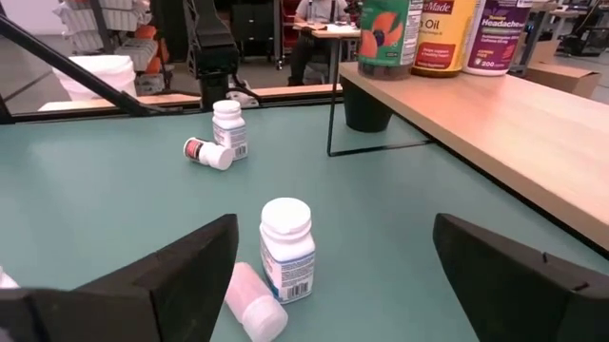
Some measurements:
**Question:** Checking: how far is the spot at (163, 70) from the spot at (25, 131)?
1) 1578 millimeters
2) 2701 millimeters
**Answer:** 2

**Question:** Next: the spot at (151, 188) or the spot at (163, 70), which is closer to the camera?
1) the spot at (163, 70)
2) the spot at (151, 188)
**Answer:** 2

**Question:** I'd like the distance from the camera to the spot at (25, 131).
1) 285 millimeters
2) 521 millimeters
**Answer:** 2

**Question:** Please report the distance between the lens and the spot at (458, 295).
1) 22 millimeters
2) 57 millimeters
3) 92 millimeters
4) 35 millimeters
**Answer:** 3

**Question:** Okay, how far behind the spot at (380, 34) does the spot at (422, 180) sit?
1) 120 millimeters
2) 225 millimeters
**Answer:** 1

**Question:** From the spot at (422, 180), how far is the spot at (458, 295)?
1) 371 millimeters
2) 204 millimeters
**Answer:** 1

